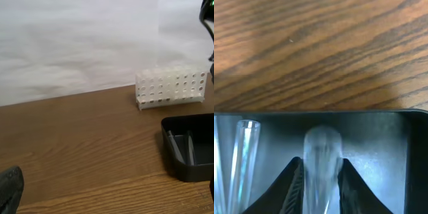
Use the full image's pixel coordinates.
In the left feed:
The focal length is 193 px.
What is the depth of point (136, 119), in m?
0.473
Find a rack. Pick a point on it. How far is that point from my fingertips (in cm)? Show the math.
Where the fingertips would meet: at (116, 178), depth ≈ 9.7 cm
Rack: at (172, 88), depth ≈ 49.4 cm
Ahead = object depth - fingertip depth = 49.4 - 9.7 = 39.7 cm
Right of the fingertips ≈ 14.5 cm
Down from the fingertips ≈ -8.6 cm
Total distance = √(ahead² + right² + down²) = √(39.7² + 14.5² + (-8.6)²) = 43.1 cm
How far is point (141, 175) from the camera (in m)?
0.323
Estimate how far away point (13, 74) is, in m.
0.559
